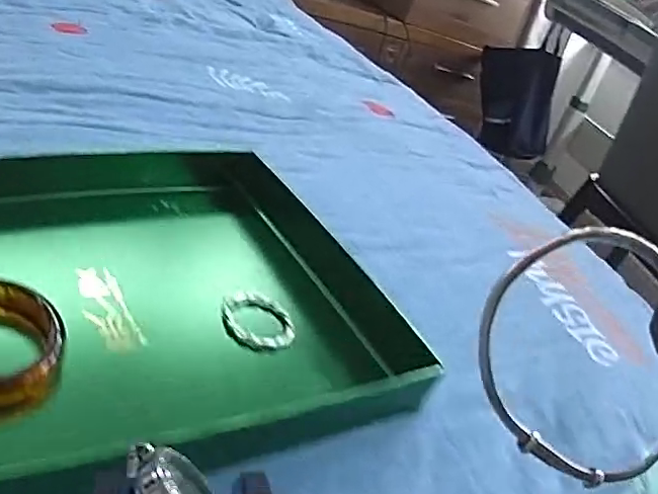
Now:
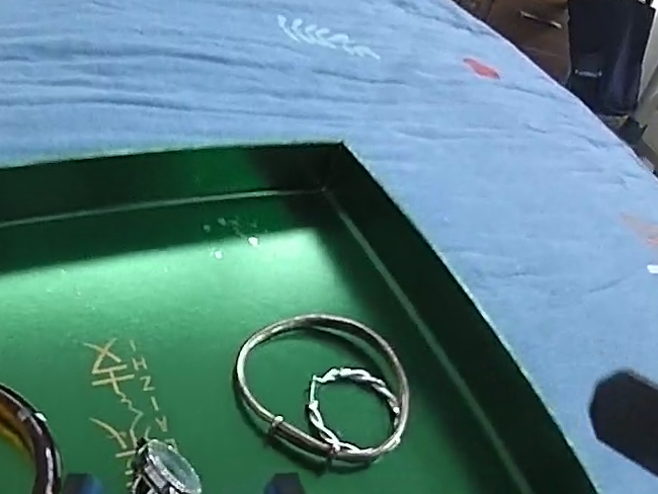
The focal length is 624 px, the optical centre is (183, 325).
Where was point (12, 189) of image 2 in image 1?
[20, 174]
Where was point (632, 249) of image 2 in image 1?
[494, 238]
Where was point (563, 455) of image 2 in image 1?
[410, 342]
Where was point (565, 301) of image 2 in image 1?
[428, 268]
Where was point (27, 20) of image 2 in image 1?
[10, 62]
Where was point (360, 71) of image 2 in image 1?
[273, 110]
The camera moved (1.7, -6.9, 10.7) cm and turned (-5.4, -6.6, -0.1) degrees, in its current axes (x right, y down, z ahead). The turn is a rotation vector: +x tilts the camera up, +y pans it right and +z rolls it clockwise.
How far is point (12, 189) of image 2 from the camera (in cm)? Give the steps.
Match in image 1: (20, 174)
Lens distortion: too large to triangulate
Depth by eye: about 26.1 cm
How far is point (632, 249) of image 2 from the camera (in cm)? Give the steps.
Match in image 1: (494, 238)
Lens distortion: too large to triangulate
Depth by eye: about 36.6 cm
